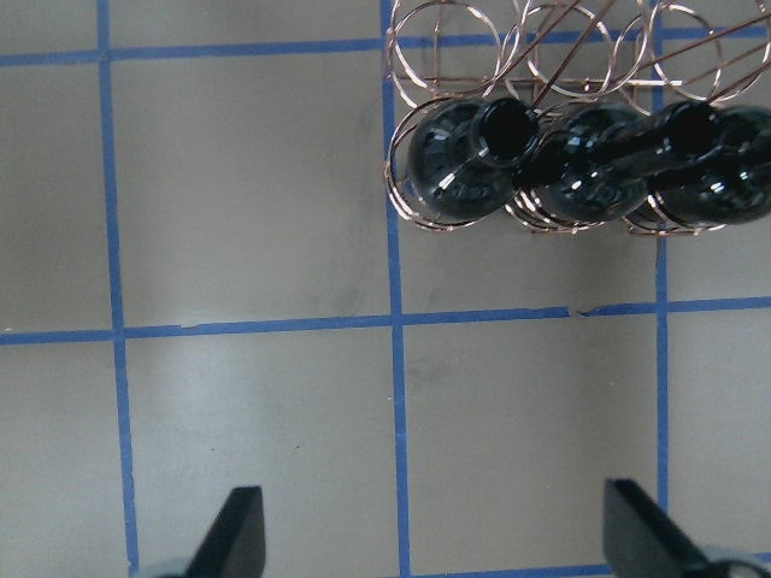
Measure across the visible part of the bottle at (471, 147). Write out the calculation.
True size ≈ 6.8 cm
Edges: (470, 100), (475, 219)
Size in the image = sqrt((475 - 470)^2 + (219 - 100)^2) = 119 px
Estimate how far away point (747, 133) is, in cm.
31.7
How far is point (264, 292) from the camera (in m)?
0.49
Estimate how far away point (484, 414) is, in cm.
50.0
